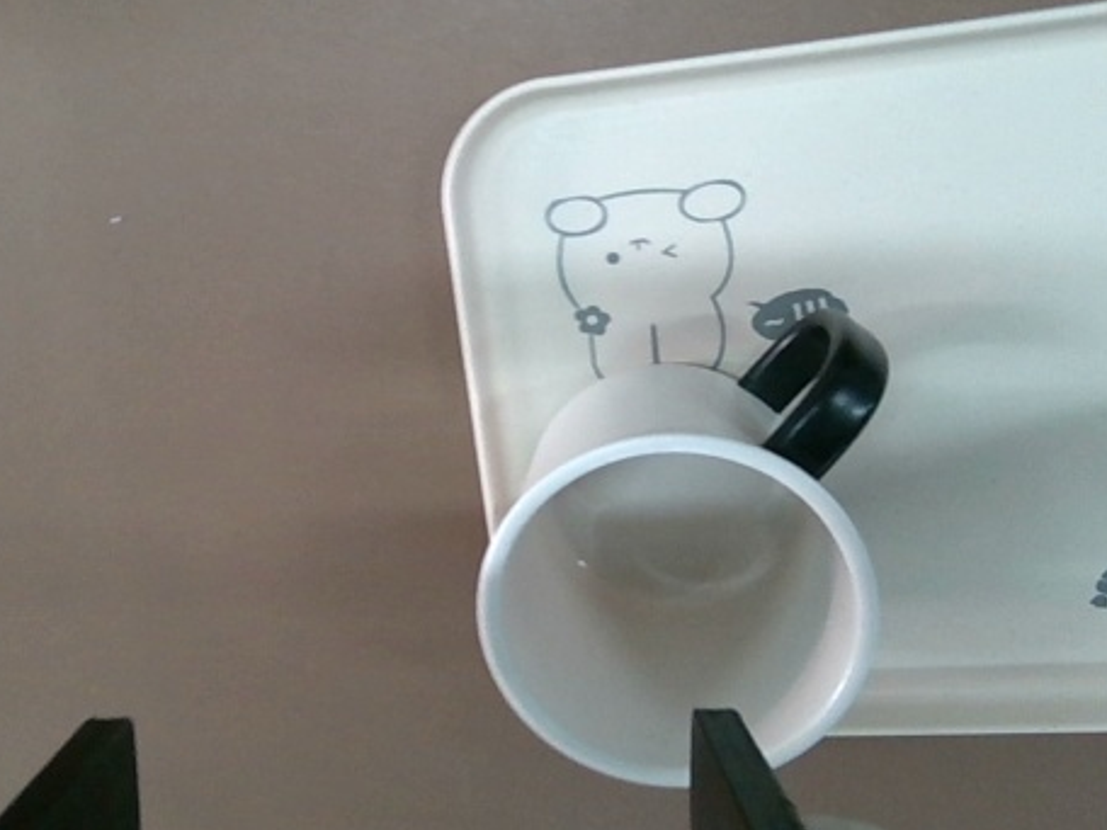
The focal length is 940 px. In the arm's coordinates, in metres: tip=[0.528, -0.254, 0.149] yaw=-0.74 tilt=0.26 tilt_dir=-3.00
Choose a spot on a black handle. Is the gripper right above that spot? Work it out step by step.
Black handle: pixel (829, 357)
Going straight down, the gripper lands at: (485, 549)
Gap right in the image ≈ 0.082 m
Gap up in the image ≈ 0.045 m
Image right, in the arm's axes = (cos(yaw), sin(yaw)) = (cos(-0.74), sin(-0.74)) = (0.738, -0.674)
Image up, in the arm's axes = (-sin(yaw), cos(yaw)) = (0.674, 0.738)
Move = gap right × image right + gap up × image up = 0.082 × (0.738, -0.674) + 0.045 × (0.674, 0.738) = (0.091, -0.022) m
New position = tip + move = (0.528, -0.254) + (0.091, -0.022) = (0.619, -0.276) m
Distance to move = √(0.091² + (-0.022)²) = 0.094 m
Lined up (within 0.02 m)? 0.094 ≥ 0.02, so no
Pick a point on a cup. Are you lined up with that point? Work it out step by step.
Cup: pixel (673, 564)
Going straight down, the gripper lands at: (485, 549)
Gap right in the image ≈ 0.050 m
Gap up in the image ≈ -0.043 m
Image right, in the arm's axes = (cos(yaw), sin(yaw)) = (cos(-0.74), sin(-0.74)) = (0.738, -0.674)
Image up, in the arm's axes = (-sin(yaw), cos(yaw)) = (0.674, 0.738)
Move = gap right × image right + gap up × image up = 0.050 × (0.738, -0.674) + (-0.043) × (0.674, 0.738) = (0.008, -0.065) m
New position = tip + move = (0.528, -0.254) + (0.008, -0.065) = (0.536, -0.319) m
Distance to move = √(0.008² + (-0.065)²) = 0.065 m
Lined up (within 0.02 m)? 0.065 ≥ 0.02, so no
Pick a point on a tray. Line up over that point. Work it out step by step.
Tray: pixel (1013, 192)
Going straight down, the gripper lands at: (485, 549)
Gap right in the image ≈ 0.141 m
Gap up in the image ≈ 0.080 m
Image right, in the arm's axes = (cos(yaw), sin(yaw)) = (cos(-0.74), sin(-0.74)) = (0.738, -0.674)
Image up, in the arm's axes = (-sin(yaw), cos(yaw)) = (0.674, 0.738)
Move = gap right × image right + gap up × image up = 0.141 × (0.738, -0.674) + 0.080 × (0.674, 0.738) = (0.158, -0.036) m
New position = tip + move = (0.528, -0.254) + (0.158, -0.036) = (0.686, -0.290) m
Distance to move = √(0.158² + (-0.036)²) = 0.162 m
Lined up to begin with (within 0.02 m)? 0.162 ≥ 0.02, so no
